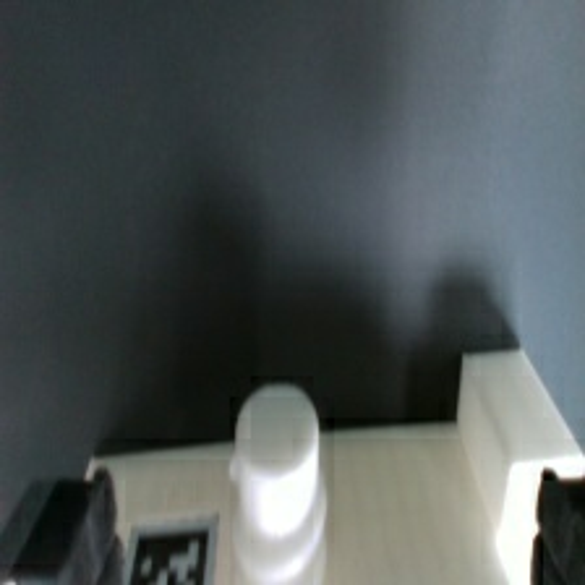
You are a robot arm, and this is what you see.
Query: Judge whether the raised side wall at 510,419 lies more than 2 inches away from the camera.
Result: yes
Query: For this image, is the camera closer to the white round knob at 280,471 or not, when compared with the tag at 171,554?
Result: yes
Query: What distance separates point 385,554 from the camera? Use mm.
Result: 110 millimeters
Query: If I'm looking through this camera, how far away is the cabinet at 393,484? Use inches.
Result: 4.9 inches
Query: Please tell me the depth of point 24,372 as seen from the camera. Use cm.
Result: 12.3 centimeters
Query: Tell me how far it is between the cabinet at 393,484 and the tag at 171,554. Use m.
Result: 0.064 meters
